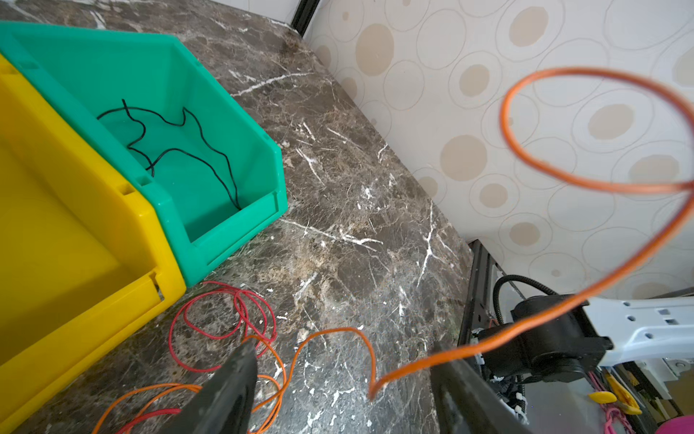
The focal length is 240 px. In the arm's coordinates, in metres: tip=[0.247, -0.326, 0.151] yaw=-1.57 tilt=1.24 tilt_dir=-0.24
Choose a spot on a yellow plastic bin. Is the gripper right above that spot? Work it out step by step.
Yellow plastic bin: at (90, 275)
Spot straight below the gripper: (233, 398)
Offset right in the image ≈ -0.116 m
Offset up in the image ≈ 0.061 m
Image right, in the arm's axes = (cos(yaw), sin(yaw)) = (cos(-1.57), sin(-1.57)) = (0.001, -1.000)
Image up, in the arm's axes = (-sin(yaw), cos(yaw)) = (1.000, 0.001)
Move = offset right * image right + offset up * image up = -0.116 * (0.001, -1.000) + 0.061 * (1.000, 0.001) = (0.061, 0.116) m
New position = tip + move = (0.247, -0.326) + (0.061, 0.116) = (0.308, -0.210) m
Length of the move = sqrt(0.061^2 + 0.116^2) = 0.131 m
Lined up (within 0.02 m)? 0.131 >= 0.02, so no
